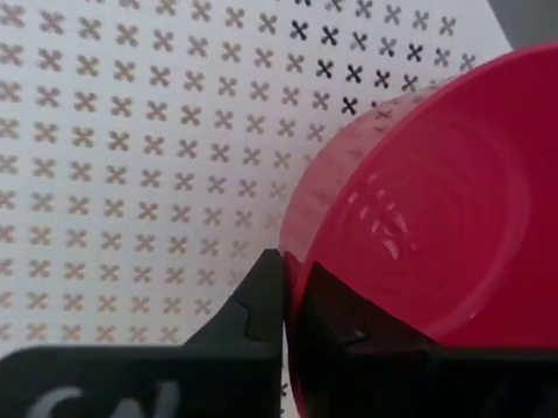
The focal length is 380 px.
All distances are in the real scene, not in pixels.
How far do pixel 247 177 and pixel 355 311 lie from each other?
0.090 m

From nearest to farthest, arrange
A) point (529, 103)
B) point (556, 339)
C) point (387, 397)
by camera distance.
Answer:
1. point (387, 397)
2. point (529, 103)
3. point (556, 339)

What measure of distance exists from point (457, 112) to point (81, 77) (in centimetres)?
12.9

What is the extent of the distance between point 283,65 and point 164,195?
68 millimetres

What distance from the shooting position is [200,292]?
152 mm

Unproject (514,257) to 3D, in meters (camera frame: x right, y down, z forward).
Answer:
(0.092, 0.019, 0.158)

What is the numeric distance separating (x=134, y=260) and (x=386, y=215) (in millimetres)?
97

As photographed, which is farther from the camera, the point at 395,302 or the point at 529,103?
the point at 395,302

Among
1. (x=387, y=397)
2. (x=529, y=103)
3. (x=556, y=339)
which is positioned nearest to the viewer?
(x=387, y=397)

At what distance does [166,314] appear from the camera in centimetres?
14.9

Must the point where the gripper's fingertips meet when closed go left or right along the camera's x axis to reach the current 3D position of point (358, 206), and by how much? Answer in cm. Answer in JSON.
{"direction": "right", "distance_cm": 2.8}

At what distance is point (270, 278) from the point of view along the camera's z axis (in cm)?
8.4

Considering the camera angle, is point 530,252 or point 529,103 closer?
point 529,103

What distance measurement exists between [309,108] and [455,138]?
0.053 metres

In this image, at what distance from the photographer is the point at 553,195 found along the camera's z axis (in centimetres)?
14.7

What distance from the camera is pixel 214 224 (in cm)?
15.0

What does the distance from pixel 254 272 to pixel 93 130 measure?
0.088 m

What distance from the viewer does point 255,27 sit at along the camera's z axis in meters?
0.143

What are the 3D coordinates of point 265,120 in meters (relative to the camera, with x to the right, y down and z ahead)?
(-0.006, -0.035, 0.148)

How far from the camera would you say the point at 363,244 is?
142 millimetres

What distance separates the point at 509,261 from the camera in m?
0.158

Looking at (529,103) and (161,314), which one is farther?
(161,314)

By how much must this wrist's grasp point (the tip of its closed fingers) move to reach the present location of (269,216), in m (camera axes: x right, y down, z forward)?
(-0.004, -0.016, 0.045)

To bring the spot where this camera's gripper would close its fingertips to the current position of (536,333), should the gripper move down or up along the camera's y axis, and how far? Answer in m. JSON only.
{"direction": "down", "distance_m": 0.027}

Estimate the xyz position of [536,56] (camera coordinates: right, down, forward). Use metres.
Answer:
(0.061, -0.037, 0.097)

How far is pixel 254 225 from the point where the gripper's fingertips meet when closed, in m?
0.047

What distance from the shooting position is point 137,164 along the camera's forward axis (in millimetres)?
138
